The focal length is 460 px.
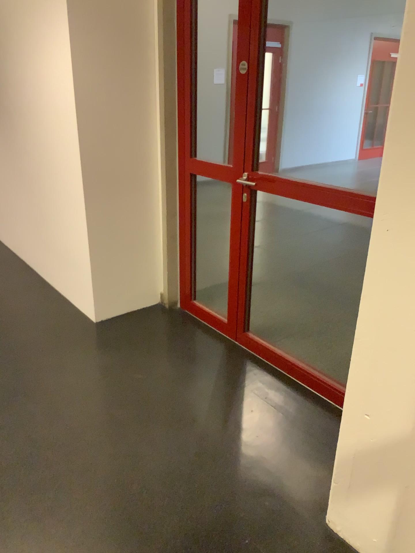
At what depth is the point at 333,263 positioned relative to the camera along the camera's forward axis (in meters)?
4.20

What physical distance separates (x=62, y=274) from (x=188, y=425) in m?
1.85

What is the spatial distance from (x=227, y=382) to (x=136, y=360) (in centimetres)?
57

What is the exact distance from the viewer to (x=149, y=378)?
2578 mm

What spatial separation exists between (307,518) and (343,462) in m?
0.34

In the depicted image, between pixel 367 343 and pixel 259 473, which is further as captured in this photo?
pixel 259 473

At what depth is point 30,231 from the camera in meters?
4.03

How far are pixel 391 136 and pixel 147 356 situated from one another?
6.52ft

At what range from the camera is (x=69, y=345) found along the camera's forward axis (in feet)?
9.48

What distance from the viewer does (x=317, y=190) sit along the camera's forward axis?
2207 mm

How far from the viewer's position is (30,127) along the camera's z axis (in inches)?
128

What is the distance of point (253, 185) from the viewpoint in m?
2.52

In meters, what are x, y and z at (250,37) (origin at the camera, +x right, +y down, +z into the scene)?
(0.22, -1.17, 2.31)

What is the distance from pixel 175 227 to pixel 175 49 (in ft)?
3.55

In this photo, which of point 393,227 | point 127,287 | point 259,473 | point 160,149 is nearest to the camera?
point 393,227

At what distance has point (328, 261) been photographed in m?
4.25

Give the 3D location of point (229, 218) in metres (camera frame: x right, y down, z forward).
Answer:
(0.13, -0.31, 2.73)

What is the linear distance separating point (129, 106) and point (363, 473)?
2.35m

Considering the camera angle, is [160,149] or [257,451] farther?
[160,149]

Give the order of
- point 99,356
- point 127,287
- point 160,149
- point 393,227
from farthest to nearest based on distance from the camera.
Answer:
1. point 127,287
2. point 160,149
3. point 99,356
4. point 393,227

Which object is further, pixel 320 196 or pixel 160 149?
pixel 160 149

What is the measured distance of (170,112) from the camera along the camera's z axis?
288 cm

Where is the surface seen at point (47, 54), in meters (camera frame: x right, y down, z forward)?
(-0.98, -1.34, 2.85)
